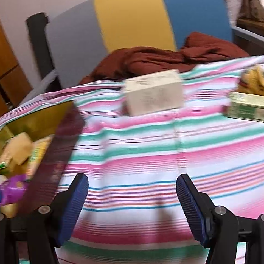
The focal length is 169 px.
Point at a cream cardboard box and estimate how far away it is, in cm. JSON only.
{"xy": [154, 96], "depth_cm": 26.6}
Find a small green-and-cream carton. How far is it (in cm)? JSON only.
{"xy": [249, 105], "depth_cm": 20.2}
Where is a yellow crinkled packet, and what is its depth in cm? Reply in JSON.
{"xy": [257, 82], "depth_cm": 20.6}
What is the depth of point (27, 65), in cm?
122.2
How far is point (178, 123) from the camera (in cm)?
24.9
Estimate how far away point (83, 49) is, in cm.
89.2
